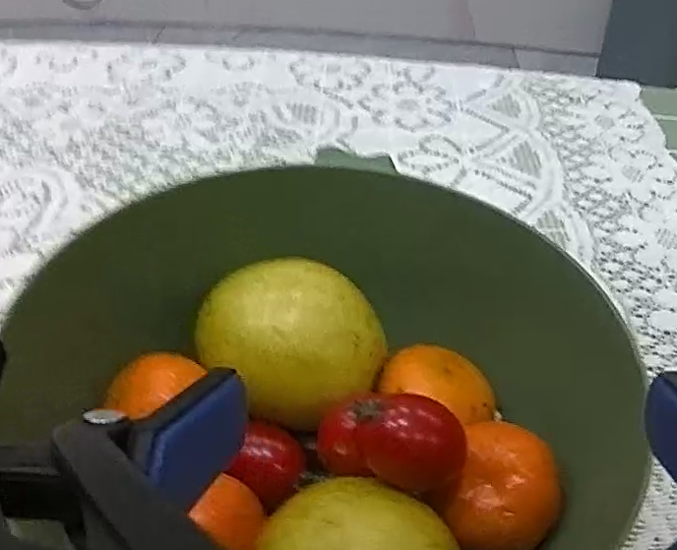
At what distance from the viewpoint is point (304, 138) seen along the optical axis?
0.46 m

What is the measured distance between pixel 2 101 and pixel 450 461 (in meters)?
0.43

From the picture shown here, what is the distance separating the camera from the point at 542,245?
0.823 feet

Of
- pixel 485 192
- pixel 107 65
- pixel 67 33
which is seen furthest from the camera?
pixel 67 33

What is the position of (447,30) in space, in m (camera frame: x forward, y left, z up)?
(1.557, -0.233, 0.537)

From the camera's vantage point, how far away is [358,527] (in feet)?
0.63

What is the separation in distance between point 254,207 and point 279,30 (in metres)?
1.39

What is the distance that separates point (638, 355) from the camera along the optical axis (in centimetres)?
20.9

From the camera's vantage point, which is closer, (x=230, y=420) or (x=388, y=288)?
(x=230, y=420)

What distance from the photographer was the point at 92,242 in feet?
0.82

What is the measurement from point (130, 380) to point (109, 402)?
0.01 meters

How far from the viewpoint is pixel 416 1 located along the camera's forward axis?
4.983ft

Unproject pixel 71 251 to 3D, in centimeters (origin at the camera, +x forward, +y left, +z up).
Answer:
(24.2, 9.2, 0.7)

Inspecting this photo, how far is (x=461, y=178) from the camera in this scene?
16.82 inches

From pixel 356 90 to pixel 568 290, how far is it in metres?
0.30

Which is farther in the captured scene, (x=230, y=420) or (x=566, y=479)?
(x=566, y=479)

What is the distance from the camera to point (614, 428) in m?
0.21

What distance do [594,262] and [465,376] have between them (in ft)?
0.47

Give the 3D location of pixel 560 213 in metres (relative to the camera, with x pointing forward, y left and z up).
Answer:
(0.402, -0.124, 0.034)

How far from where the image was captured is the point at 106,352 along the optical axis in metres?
0.26

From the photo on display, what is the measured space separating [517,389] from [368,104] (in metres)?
0.28

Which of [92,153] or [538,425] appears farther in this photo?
[92,153]

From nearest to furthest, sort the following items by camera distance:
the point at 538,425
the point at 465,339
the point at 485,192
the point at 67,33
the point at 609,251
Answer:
the point at 538,425 < the point at 465,339 < the point at 609,251 < the point at 485,192 < the point at 67,33
